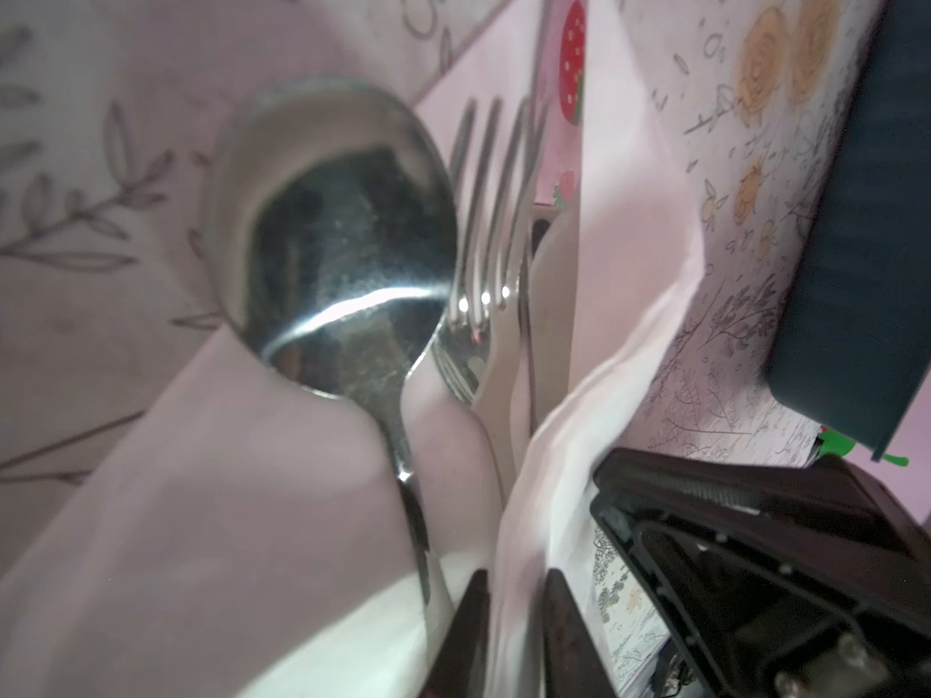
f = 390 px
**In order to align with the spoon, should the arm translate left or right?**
left

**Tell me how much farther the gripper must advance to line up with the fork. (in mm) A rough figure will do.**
20

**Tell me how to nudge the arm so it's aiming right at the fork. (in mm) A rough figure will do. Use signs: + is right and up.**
[-8, 53]

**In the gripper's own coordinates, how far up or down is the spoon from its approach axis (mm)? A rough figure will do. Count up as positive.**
79

